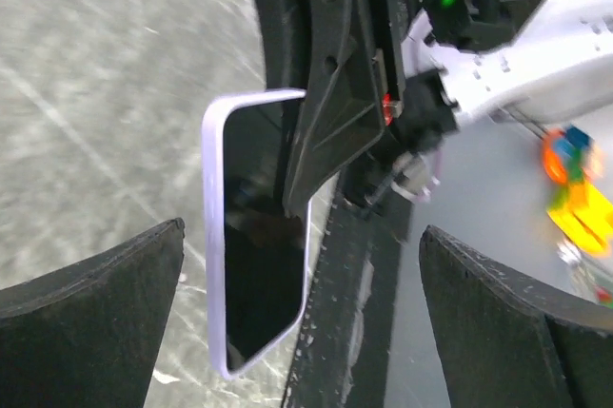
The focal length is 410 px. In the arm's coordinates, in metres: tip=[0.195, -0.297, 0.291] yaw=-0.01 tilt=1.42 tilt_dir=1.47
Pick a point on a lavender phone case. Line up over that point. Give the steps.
Lavender phone case: pixel (213, 237)
Where the gripper would land: (239, 273)
Offset right in the picture: about -0.018 m
Offset up in the picture: about 0.011 m
Picture right, in the arm's axes = (cos(yaw), sin(yaw)) = (cos(-0.01), sin(-0.01)) = (1.000, -0.010)
Picture up, in the arm's axes = (-sin(yaw), cos(yaw)) = (0.010, 1.000)
Move = offset right * picture right + offset up * picture up = -0.018 * (1.000, -0.010) + 0.011 * (0.010, 1.000) = (-0.018, 0.011) m
Goal = tip + move = (0.195, -0.297) + (-0.018, 0.011) = (0.177, -0.286) m
Distance to move = sqrt((-0.018)^2 + 0.011^2) = 0.021 m
Lined up to begin with (within 0.02 m)? 0.021 >= 0.02, so no
